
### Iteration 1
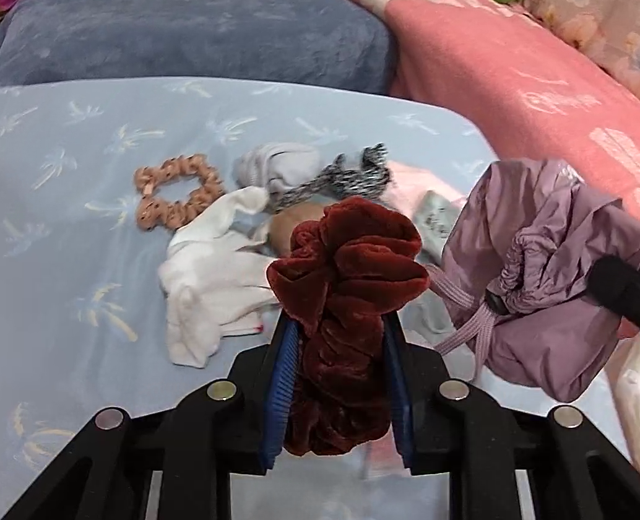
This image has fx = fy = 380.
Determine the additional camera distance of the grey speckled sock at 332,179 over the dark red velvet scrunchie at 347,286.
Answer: 15.8 cm.
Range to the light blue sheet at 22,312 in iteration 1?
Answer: 19.9 cm.

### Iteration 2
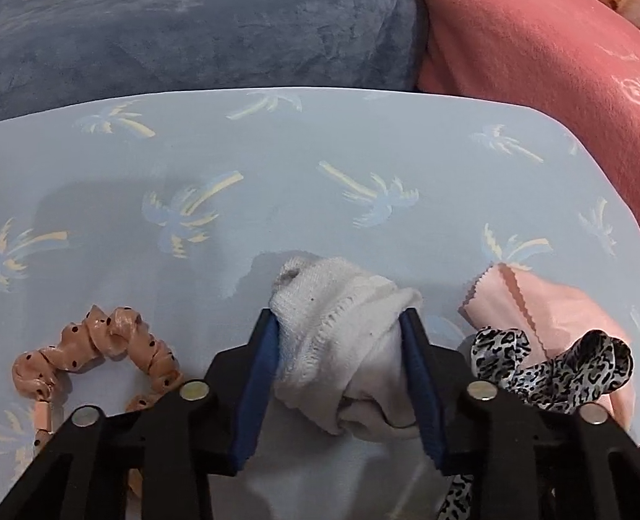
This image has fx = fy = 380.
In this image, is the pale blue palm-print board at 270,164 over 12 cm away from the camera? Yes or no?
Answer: Yes.
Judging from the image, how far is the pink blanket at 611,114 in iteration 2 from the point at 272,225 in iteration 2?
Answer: 35.4 cm.
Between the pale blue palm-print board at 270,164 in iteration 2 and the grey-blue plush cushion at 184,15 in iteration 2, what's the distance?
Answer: 25.0 cm.
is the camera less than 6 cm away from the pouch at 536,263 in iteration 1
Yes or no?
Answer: No.
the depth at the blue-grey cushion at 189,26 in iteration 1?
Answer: 46.7 cm.
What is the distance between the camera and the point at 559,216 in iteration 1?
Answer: 13.5 cm.
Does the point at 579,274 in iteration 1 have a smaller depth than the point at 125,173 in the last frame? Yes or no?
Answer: Yes.
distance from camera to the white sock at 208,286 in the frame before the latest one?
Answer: 22.8 cm.
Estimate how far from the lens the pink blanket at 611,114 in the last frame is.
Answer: 27.9 cm.
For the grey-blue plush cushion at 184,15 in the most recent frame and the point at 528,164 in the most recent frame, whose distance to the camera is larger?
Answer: The grey-blue plush cushion at 184,15 in the most recent frame.
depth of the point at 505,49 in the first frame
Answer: 55.0 cm.
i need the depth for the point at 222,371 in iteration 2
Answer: 9.0 cm.
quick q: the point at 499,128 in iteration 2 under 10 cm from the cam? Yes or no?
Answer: No.
